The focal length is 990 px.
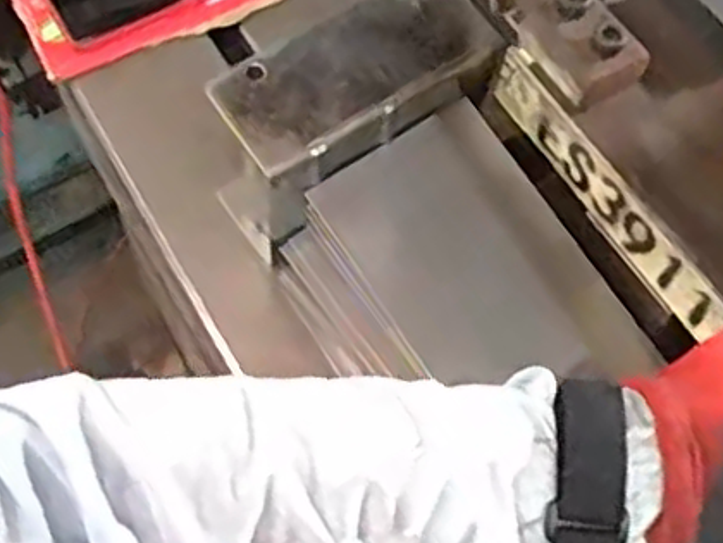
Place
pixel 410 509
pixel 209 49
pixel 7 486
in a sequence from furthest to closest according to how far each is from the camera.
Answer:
pixel 209 49
pixel 410 509
pixel 7 486

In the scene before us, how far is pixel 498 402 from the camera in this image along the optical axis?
36.1cm

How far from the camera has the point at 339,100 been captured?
54.6cm

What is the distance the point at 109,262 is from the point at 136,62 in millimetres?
1066

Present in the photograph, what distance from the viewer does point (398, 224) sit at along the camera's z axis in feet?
1.988

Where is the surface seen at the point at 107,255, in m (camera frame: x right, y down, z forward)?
(-0.444, -0.029, 1.729)

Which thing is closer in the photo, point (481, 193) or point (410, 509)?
point (410, 509)

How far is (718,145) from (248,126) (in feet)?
0.863

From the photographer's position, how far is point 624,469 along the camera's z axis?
35.1 centimetres

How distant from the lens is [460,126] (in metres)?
0.596

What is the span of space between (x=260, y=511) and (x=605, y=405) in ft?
0.407

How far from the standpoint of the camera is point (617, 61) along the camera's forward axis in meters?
0.532

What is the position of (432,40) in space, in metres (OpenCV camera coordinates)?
(0.041, -0.133, 0.561)

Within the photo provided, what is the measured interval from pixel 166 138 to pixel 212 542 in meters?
0.481

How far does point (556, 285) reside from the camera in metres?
0.636

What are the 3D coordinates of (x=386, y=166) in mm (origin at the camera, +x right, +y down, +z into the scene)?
(15, -63, 591)

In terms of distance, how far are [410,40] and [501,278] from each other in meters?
0.163

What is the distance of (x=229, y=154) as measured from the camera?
2.549 feet

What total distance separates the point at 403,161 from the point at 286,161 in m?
0.087

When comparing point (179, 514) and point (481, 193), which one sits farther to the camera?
point (481, 193)

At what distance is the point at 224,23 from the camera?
28.95 inches

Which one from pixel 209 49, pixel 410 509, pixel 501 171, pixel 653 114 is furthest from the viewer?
pixel 209 49

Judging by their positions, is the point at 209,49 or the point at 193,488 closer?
the point at 193,488
